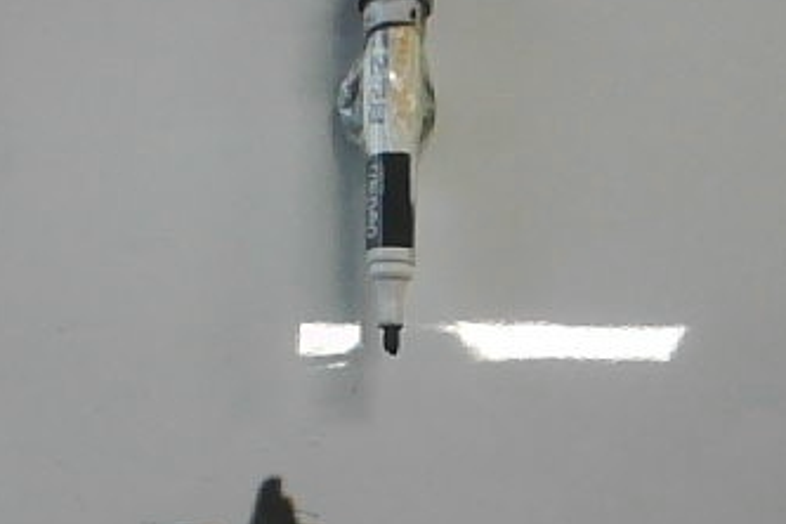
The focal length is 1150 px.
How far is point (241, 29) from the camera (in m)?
0.368
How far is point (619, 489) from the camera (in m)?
0.358
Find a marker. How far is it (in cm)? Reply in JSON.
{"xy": [383, 93], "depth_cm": 34.5}
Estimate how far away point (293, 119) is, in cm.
36.6
